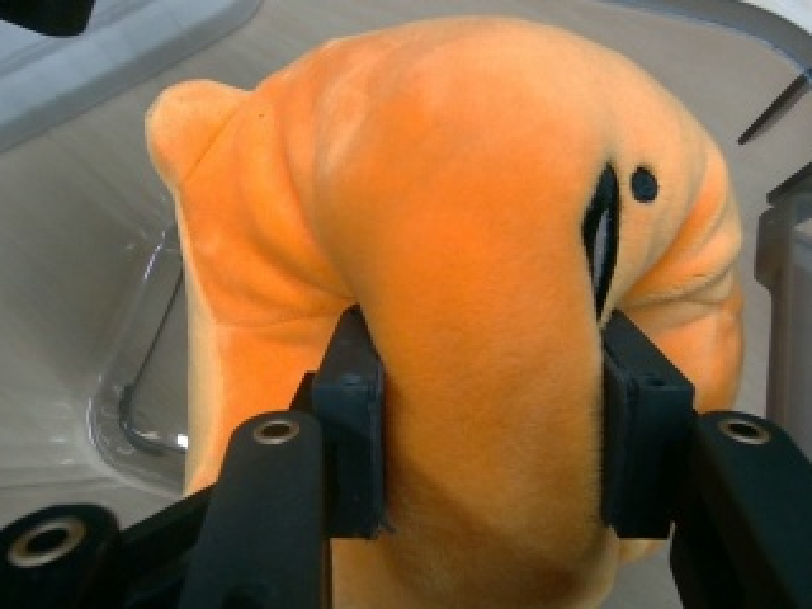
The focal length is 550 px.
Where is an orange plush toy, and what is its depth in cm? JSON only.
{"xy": [463, 178], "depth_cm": 7.1}
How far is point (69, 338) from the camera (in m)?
0.235
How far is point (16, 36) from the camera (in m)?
0.283
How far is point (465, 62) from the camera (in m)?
0.073
